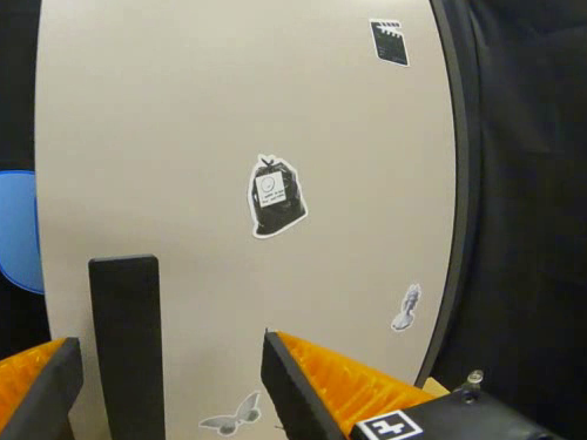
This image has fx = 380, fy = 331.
### For the surface at (446, 369) and the surface at (5, 103), how much farther from the camera is the first, in metres?
Around 0.541 m, I think.

### Range to the surface at (349, 414), in metres?
Looks like 0.097 m.

### What's the distance from my viewpoint to the surface at (358, 388), in metres?
0.110 m, roughly.

### Quick one: the surface at (24, 51) or the surface at (443, 377), which is farther out from the camera?
The surface at (443, 377) is farther.

### How far back from the lens is the surface at (472, 144), in metres?
The surface at (472, 144) sits about 0.999 m away.

